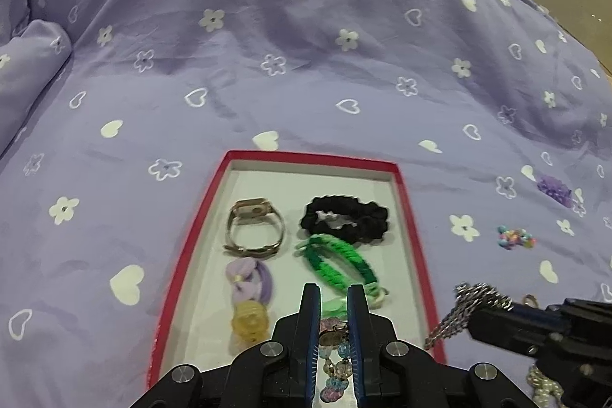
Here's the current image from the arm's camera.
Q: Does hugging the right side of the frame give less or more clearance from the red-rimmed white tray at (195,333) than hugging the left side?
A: more
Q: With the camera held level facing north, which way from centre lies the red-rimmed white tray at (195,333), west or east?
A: west
